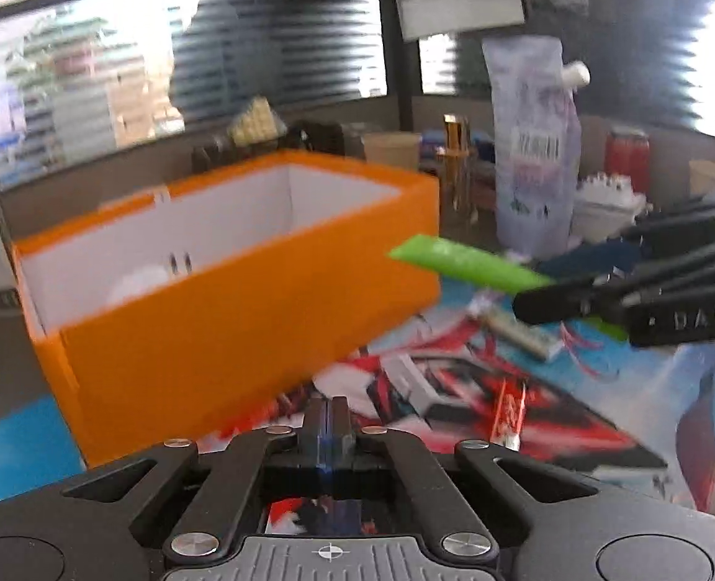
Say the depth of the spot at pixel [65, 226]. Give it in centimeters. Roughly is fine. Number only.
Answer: 33
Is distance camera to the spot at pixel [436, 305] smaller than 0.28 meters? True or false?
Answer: False
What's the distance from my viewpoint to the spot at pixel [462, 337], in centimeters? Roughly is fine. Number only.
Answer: 34
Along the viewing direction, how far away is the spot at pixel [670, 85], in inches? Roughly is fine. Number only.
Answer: 18
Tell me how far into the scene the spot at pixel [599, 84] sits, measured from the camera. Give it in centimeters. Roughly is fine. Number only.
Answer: 53
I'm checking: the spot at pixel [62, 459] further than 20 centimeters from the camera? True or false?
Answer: True
